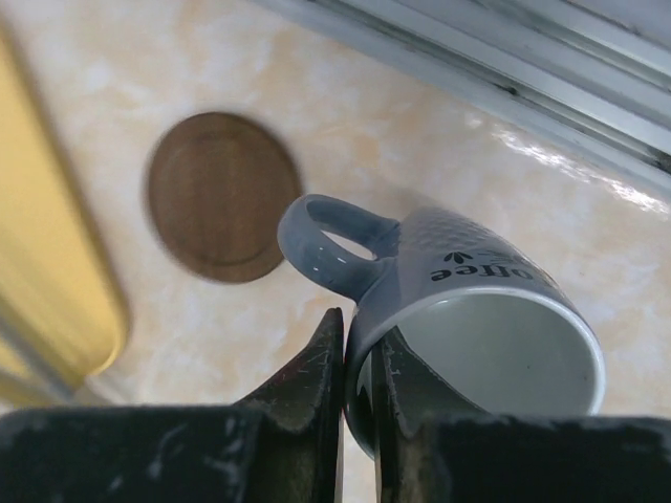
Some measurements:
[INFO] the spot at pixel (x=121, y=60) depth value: 9.7 inches
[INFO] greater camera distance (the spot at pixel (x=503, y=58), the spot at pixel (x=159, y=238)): The spot at pixel (x=159, y=238)
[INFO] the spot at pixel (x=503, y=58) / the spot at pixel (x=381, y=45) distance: 2.4 inches
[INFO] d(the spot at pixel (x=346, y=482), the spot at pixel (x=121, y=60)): 10.6 inches
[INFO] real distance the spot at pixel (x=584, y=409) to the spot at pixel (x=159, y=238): 8.7 inches
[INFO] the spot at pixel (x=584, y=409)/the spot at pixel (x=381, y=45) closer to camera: The spot at pixel (x=584, y=409)
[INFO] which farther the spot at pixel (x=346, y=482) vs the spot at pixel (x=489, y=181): The spot at pixel (x=346, y=482)
